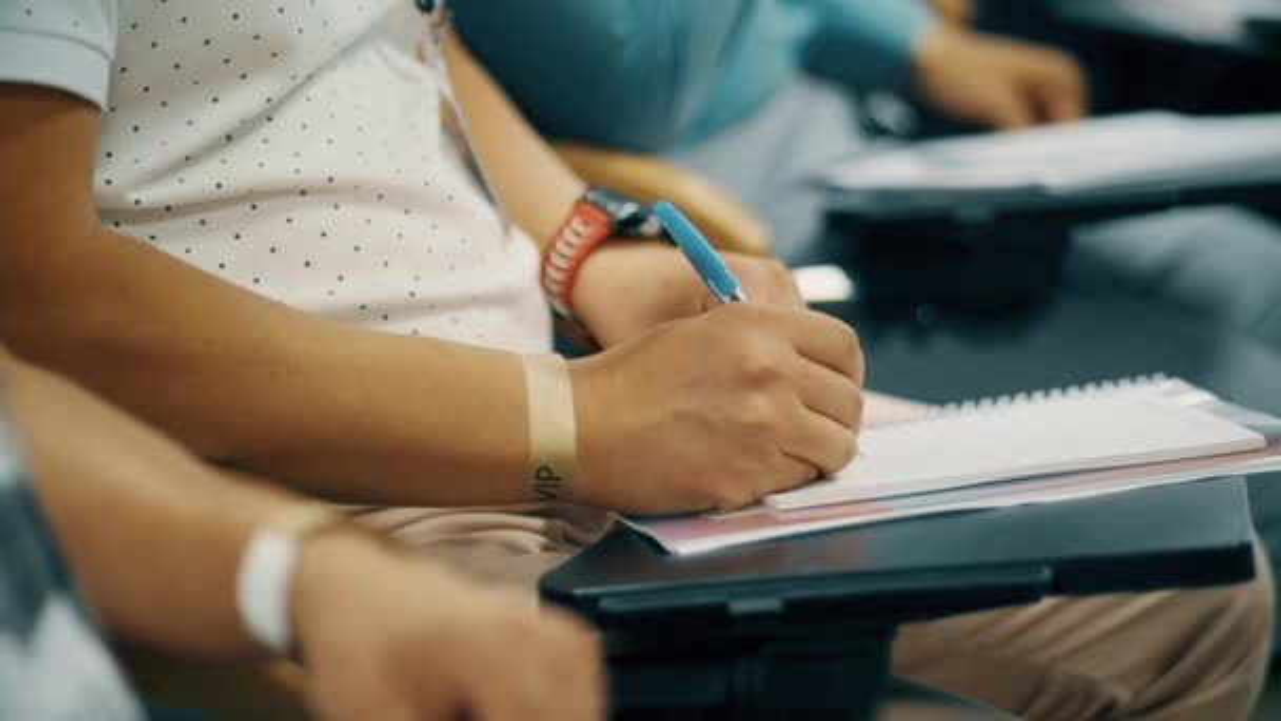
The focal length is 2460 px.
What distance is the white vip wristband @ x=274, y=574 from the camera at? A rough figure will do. Approx. 80 cm.
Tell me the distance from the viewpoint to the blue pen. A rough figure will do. Approx. 116 cm.
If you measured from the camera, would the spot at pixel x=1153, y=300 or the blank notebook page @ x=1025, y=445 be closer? The blank notebook page @ x=1025, y=445.
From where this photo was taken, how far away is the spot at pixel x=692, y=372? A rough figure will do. Approx. 104 cm.
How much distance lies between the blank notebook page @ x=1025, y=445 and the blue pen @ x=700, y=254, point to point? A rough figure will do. Approx. 19 cm.
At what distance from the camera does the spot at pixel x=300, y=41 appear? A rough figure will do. Approx. 110 cm.
